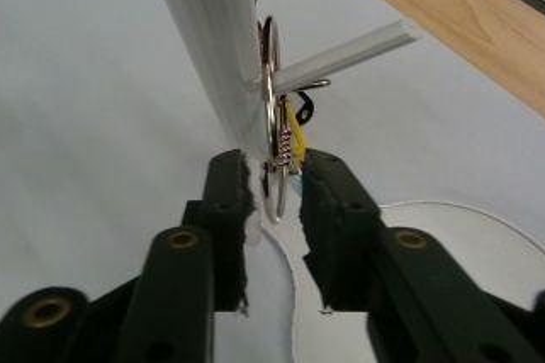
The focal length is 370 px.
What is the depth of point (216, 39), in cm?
8.7
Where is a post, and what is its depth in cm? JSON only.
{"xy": [211, 33], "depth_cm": 8.5}
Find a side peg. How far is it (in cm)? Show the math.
Location: (345, 53)
Opposite edges: (274, 85), (417, 25)
Size in pixels = √((417 - 274)² + (85 - 25)²) = 155 px
Physical size ≈ 4.2 cm
Depth = focal length · physical size / size in pixels = 370 · 4.2 / 155 = 10.0 cm
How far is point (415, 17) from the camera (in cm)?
30.3
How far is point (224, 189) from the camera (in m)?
0.087
